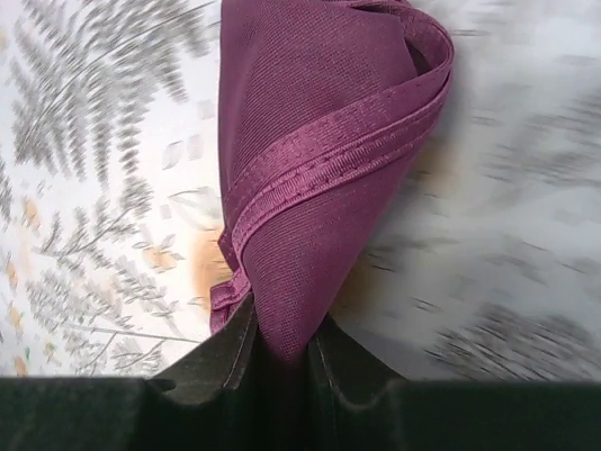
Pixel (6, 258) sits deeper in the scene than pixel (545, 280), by 6.6 inches.
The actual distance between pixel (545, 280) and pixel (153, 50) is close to 6.0 inches.
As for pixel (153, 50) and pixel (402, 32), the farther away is pixel (153, 50).
